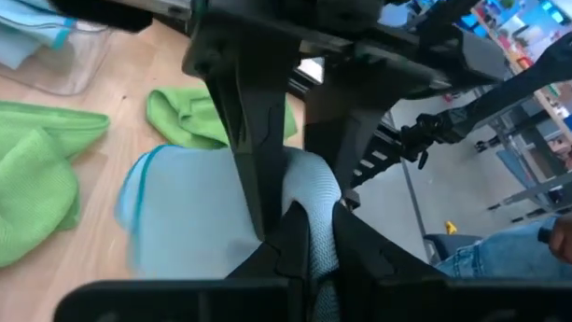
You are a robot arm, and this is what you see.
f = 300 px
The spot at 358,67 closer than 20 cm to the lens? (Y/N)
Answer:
Y
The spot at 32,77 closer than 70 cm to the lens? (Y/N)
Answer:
Y
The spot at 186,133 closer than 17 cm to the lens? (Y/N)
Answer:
N
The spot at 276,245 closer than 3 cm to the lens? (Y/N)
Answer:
N
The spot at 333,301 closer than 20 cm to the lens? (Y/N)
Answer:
Y
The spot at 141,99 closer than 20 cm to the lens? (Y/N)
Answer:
N
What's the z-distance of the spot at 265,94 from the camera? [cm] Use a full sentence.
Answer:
The z-distance from the camera to the spot at 265,94 is 10.3 cm.
